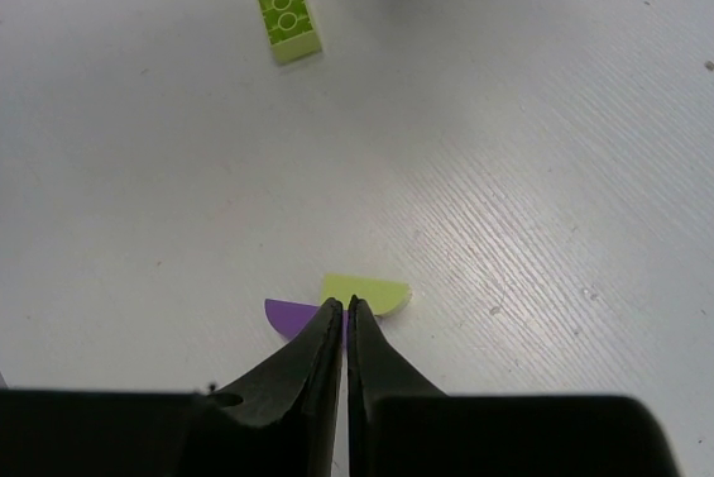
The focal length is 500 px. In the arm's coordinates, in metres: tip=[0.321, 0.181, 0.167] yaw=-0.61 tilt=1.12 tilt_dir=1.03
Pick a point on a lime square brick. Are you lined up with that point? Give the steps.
Lime square brick: pixel (283, 8)
Going straight down, the gripper lands at: (393, 340)
Error right in the image ≈ -0.071 m
Error up in the image ≈ 0.221 m
Image right, in the arm's axes = (cos(yaw), sin(yaw)) = (cos(-0.61), sin(-0.61)) = (0.820, -0.573)
Image up, in the arm's axes = (-sin(yaw), cos(yaw)) = (0.573, 0.820)
Move = error right * image right + error up * image up = -0.071 * (0.820, -0.573) + 0.221 * (0.573, 0.820) = (0.068, 0.222) m
New position = tip + move = (0.321, 0.181) + (0.068, 0.222) = (0.389, 0.403) m
Distance to move = sqrt(0.068^2 + 0.222^2) = 0.232 m
Lined up (within 0.02 m)? 0.232 >= 0.02, so no
